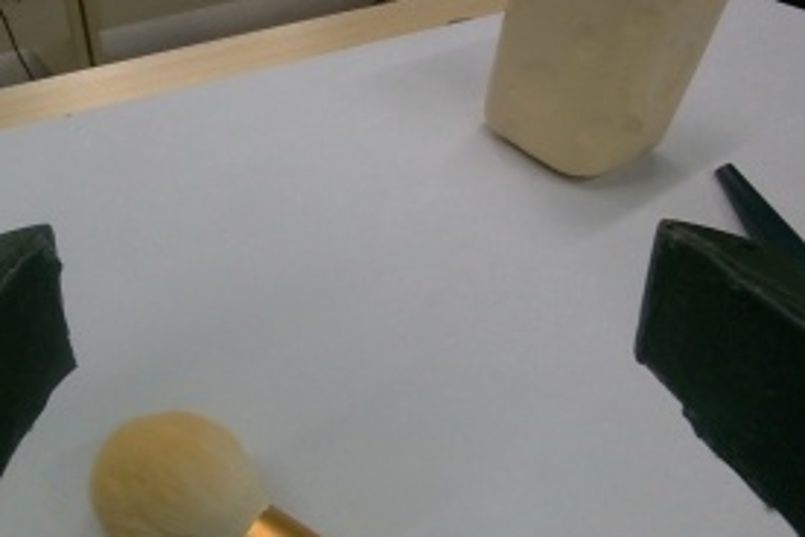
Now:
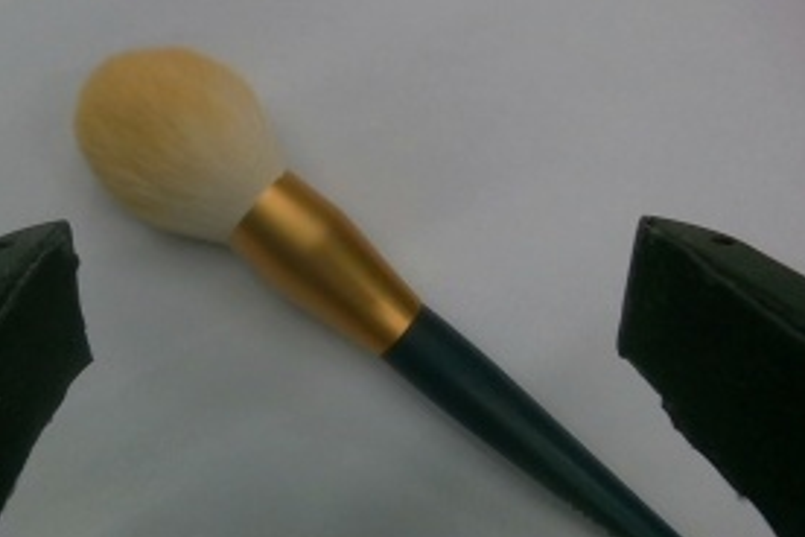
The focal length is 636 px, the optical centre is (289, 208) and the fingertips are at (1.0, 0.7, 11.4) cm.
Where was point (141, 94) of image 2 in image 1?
[146, 450]
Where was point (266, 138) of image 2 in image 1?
[252, 478]
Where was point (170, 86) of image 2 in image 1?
[170, 440]
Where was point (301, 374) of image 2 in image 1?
out of view
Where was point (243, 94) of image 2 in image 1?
[230, 442]
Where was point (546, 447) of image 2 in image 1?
out of view
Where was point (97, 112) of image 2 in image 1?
[109, 471]
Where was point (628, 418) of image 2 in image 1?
out of view
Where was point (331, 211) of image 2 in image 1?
out of view
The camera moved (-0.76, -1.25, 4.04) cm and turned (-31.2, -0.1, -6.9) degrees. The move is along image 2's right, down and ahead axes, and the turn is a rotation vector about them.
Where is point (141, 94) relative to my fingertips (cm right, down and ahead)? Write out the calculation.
Match in image 1: (146, 450)
Lens distortion: small, but the parallax is too slight for a reliable depth
Estimated depth ≈ 14.4 cm
Right of the camera = (x − centre x) × depth ÷ focal length = (141 − 289) × 14.4 ÷ 636 = -3.4 cm
Down from the camera = (y − centre y) × depth ÷ focal length = (94 − 208) × 14.4 ÷ 636 = -2.6 cm
Offset = (right, down, depth) − fingertips = (-3.4, -2.6, 14.4) − (1.0, 0.7, 11.4) = (-4.4, -3.3, 3.0) cm
Between the fingers? no
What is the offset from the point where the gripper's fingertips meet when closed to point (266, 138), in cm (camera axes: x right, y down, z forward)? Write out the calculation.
Match in image 1: (252, 478)
Lens distortion: small
With the camera's turn undone = (252, 478) rotated by (31.2, 0.1, 6.9) degrees = (246, 111)
Shift in y = 111 − 138 = -27 px
Pixels from centre = 111 − 208 = -97 px
Depth = (focal length × move down − pixels from centre × move ahead) ÷ shift = (636 × (-1.25) − (-97) × 4.04) ÷ (-27) = (-795 − (-391.88)) ÷ (-27) = -403.12 ÷ (-27) = 14.9 cm
Right of the camera = (x − centre x) × depth ÷ focal length = (266 − 289) × 14.9 ÷ 636 = -0.5 cm
Down from the camera = (y − centre y) × depth ÷ focal length = (138 − 208) × 14.9 ÷ 636 = -1.6 cm
Offset = (right, down, depth) − fingertips = (-0.5, -1.6, 14.9) − (1.0, 0.7, 11.4) = (-1.5, -2.3, 3.5) cm
Between the fingers? no
